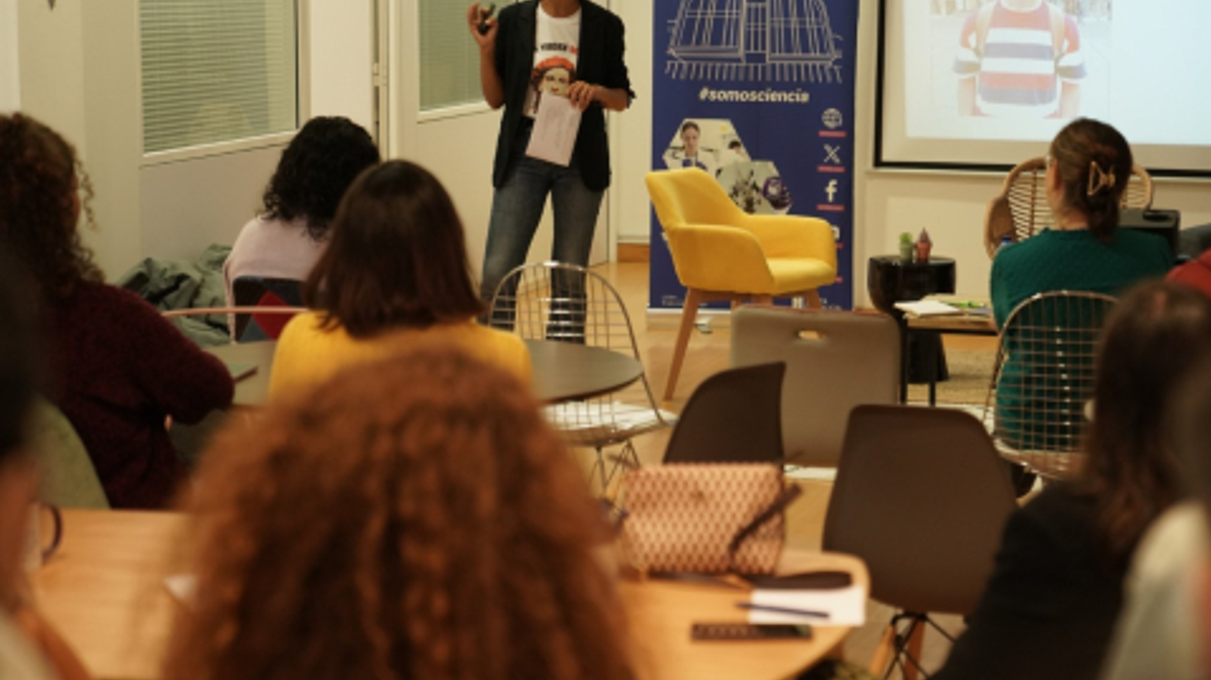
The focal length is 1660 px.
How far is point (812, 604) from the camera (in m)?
2.447
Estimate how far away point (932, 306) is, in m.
5.453
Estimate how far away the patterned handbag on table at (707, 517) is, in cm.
253.5
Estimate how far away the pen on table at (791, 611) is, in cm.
241.6
